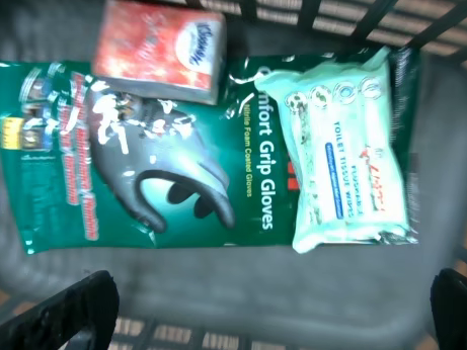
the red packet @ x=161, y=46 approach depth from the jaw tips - 141 mm
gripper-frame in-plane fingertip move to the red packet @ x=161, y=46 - left: 69 mm / up: 54 mm
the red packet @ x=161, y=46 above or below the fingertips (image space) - above
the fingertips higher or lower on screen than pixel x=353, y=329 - higher
